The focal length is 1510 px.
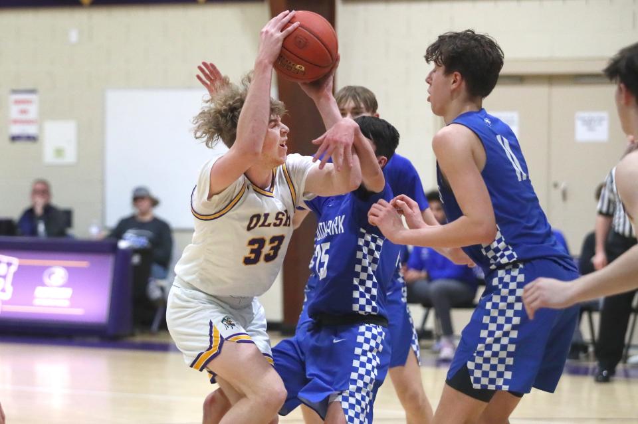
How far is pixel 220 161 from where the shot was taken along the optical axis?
5408 millimetres

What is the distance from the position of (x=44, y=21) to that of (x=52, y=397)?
32.4ft

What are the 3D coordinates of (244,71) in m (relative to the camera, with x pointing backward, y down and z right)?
(-18.32, -1.70, -0.91)

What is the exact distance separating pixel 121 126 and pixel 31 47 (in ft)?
5.77

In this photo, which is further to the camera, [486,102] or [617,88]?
[486,102]

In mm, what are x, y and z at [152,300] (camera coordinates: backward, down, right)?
(-17654, 1036, -1943)

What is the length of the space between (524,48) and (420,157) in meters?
1.76

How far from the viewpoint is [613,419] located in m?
9.86

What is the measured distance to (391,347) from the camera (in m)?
7.03

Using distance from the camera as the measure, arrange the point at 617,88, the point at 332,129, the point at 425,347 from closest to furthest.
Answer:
1. the point at 617,88
2. the point at 332,129
3. the point at 425,347

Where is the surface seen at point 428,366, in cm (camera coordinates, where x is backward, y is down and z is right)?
(-1390, 142, 101)

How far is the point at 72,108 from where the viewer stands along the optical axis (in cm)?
1972

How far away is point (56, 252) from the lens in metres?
16.4

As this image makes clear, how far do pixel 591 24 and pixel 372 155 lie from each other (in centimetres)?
1214

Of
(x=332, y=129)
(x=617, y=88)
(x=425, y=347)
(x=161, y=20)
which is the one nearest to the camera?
(x=617, y=88)

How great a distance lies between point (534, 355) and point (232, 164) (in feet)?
4.10

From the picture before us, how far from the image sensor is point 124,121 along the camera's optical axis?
1932 centimetres

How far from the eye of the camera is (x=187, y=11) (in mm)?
19028

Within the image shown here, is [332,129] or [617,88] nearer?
[617,88]

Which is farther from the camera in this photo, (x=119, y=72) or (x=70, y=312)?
(x=119, y=72)

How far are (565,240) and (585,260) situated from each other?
159 cm

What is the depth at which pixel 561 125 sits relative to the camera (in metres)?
17.7

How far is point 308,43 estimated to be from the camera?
18.5 feet
